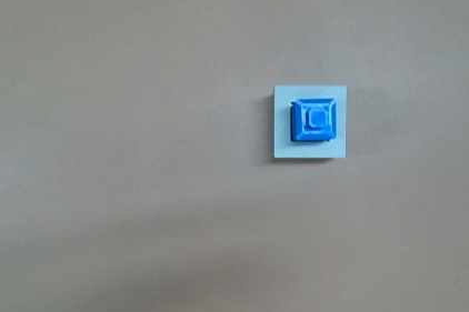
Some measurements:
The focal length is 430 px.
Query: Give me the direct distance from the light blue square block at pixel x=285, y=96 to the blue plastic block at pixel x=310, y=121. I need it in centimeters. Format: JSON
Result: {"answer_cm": 5.4}
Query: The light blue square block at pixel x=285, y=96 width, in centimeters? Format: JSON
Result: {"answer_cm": 8.9}
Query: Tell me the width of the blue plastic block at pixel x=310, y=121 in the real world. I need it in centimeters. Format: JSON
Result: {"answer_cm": 8.9}
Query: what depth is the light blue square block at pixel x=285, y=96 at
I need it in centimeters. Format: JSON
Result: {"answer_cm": 54.1}
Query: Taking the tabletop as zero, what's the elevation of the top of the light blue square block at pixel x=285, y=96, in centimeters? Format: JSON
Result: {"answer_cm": 7.6}
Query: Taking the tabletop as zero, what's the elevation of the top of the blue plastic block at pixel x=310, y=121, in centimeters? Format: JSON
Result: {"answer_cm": 10.3}
